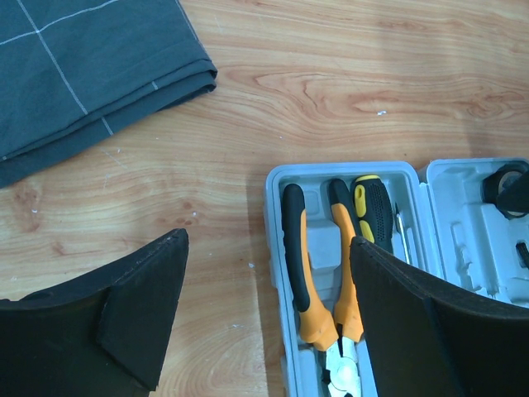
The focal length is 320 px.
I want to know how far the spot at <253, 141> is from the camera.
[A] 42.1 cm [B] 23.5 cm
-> B
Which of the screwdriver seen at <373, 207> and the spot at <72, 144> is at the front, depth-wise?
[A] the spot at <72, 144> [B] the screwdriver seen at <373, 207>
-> A
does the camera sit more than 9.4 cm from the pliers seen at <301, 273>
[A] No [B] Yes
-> B
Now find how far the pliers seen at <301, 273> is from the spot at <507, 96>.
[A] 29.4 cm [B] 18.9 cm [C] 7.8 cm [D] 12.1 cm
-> A
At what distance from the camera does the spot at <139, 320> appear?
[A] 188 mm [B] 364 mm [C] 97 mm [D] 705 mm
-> C
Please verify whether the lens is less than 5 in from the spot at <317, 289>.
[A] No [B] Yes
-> A
